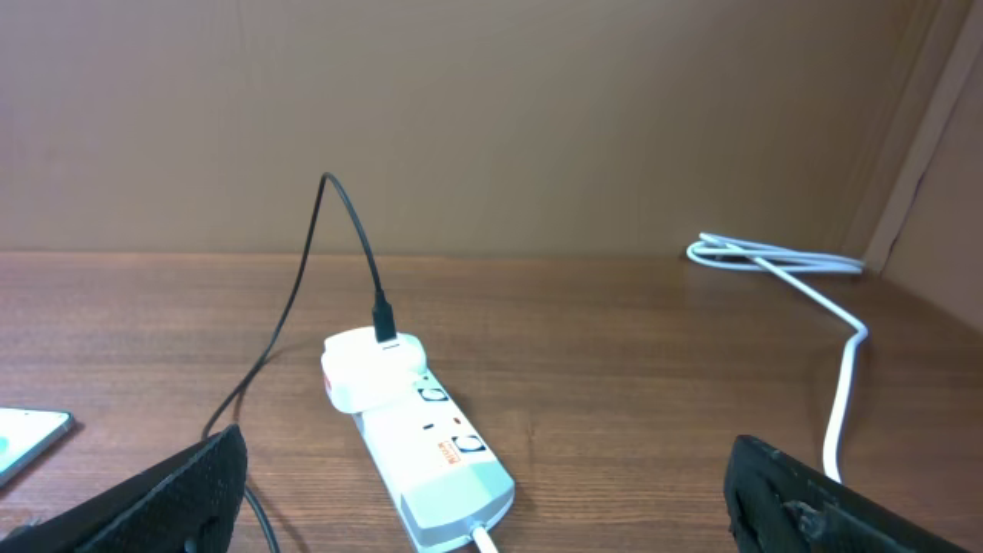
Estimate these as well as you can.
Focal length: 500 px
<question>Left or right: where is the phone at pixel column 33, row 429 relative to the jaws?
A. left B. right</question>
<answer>A. left</answer>
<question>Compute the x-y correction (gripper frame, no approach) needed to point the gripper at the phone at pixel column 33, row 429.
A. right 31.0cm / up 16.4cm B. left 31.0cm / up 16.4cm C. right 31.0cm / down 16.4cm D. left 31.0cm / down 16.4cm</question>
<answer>D. left 31.0cm / down 16.4cm</answer>
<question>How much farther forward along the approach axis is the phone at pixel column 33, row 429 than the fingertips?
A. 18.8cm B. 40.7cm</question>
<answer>A. 18.8cm</answer>
